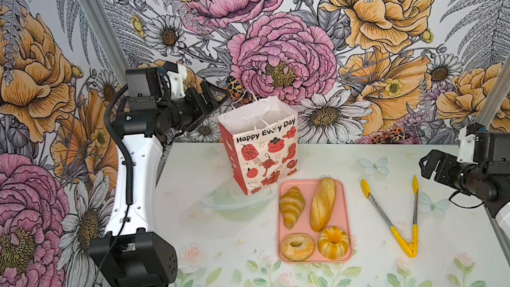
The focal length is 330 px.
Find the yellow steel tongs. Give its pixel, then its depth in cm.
(412, 248), 94.5 cm
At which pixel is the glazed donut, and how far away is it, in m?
(295, 247), 0.933 m
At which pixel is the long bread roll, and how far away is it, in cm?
(325, 194), 104.3 cm
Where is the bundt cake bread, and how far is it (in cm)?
(333, 242), 94.4 cm
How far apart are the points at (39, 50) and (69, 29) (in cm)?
12.8
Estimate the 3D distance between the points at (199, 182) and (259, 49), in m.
0.488
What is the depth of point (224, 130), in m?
0.931
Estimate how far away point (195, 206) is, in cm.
107.6
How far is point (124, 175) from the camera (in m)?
0.522
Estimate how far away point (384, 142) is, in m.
1.282
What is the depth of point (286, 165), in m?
1.086
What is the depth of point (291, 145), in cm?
102.7
